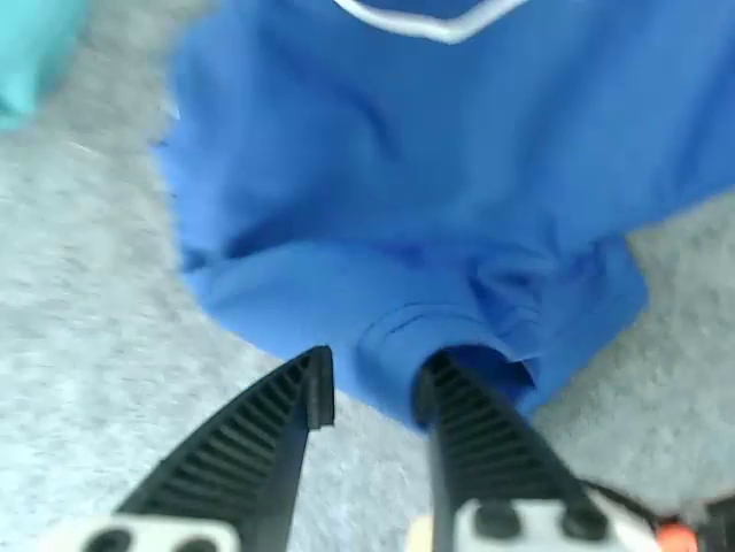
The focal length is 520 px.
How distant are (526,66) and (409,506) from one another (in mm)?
200

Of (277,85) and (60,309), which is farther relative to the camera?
(60,309)

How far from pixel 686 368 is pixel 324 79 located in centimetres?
19.7

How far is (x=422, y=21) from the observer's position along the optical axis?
0.190m

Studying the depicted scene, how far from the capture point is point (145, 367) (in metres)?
0.241

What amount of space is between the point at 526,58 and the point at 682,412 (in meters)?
0.170

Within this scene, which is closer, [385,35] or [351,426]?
[385,35]

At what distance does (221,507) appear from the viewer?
0.082 metres

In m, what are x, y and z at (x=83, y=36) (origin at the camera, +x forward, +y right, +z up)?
(0.204, -0.111, 0.095)

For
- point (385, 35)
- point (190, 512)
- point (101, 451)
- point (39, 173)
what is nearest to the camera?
point (190, 512)

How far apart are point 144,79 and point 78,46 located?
28mm

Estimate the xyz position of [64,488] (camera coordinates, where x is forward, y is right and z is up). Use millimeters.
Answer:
(262, -152, -106)

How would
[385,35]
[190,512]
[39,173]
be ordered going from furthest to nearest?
[39,173] → [385,35] → [190,512]

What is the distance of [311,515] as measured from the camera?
0.852 ft

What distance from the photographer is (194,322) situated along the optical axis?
23.3cm

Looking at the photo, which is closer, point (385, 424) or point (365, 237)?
point (365, 237)

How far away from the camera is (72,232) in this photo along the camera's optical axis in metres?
0.224

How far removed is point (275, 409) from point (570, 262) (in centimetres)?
14.8

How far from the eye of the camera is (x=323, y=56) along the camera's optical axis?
191 mm

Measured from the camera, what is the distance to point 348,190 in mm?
204

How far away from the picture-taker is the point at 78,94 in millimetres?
209

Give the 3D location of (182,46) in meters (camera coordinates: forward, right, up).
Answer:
(0.200, -0.071, 0.089)

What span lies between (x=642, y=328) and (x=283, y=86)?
179 millimetres
